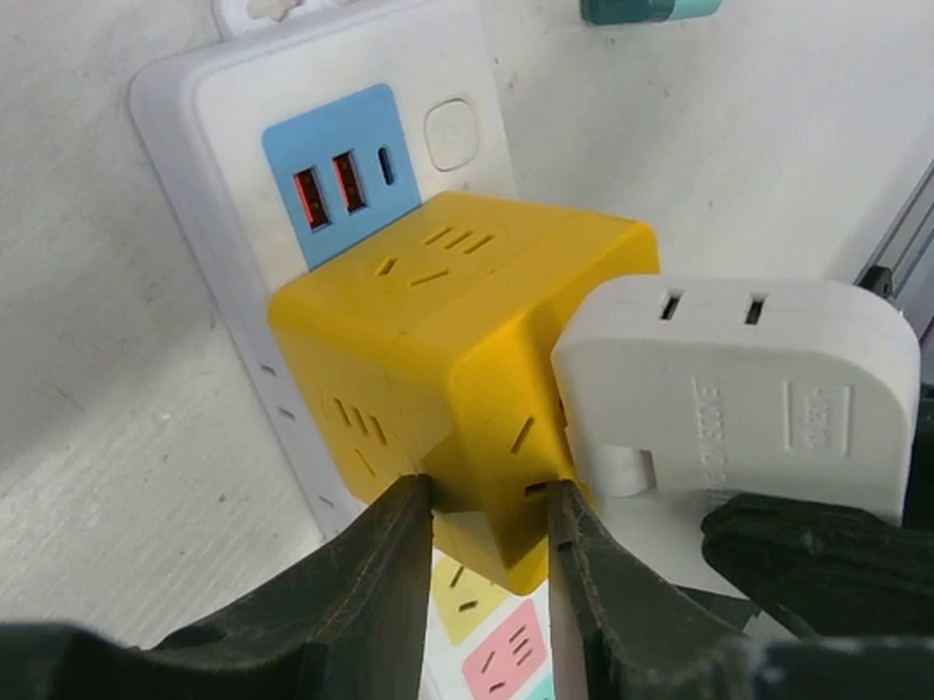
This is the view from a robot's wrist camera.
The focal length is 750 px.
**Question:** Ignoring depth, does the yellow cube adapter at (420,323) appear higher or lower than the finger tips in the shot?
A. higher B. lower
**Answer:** A

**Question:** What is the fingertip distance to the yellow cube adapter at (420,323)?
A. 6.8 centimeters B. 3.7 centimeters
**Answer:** B

